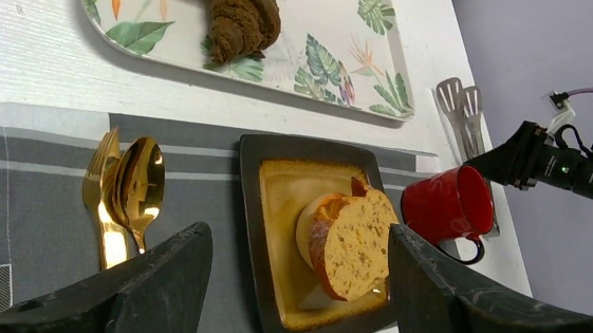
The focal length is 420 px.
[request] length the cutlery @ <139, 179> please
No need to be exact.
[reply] 67 mm
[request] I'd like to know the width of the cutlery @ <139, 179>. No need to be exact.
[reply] 35 mm
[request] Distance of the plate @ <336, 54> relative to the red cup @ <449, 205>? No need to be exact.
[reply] 235 mm
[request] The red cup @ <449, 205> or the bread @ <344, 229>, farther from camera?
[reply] the red cup
